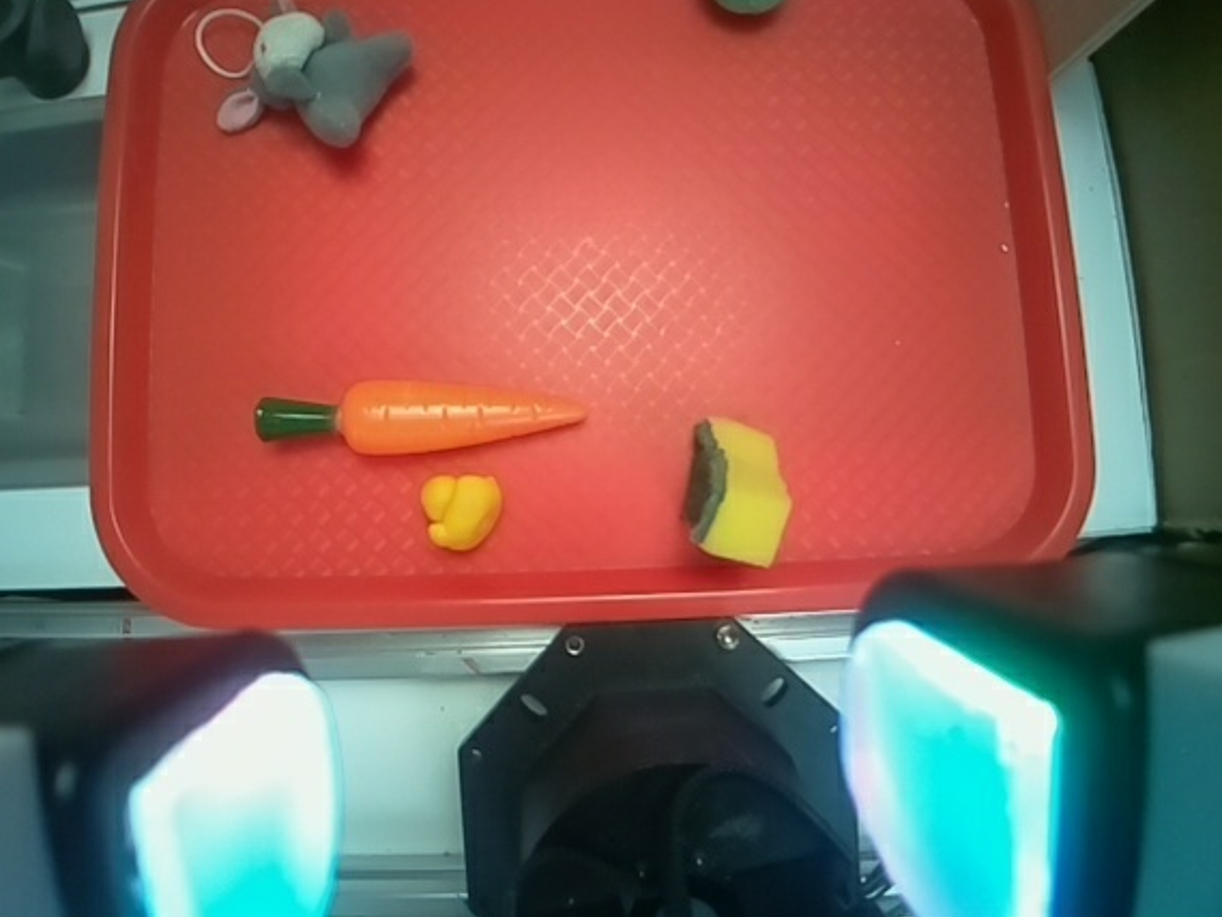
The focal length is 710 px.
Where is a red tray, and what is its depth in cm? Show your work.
Pixel: (589, 181)
Edges: (97, 287), (1071, 248)
Span in the image = √((1071 − 97)² + (287 − 248)²) = 975 px
True span ≈ 41.2 cm
Depth = focal length × true span ÷ span in the image = 710 × 41.2 ÷ 975 = 30.0 cm
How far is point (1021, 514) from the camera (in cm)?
29.9
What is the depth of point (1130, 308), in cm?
31.7
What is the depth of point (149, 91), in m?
0.296
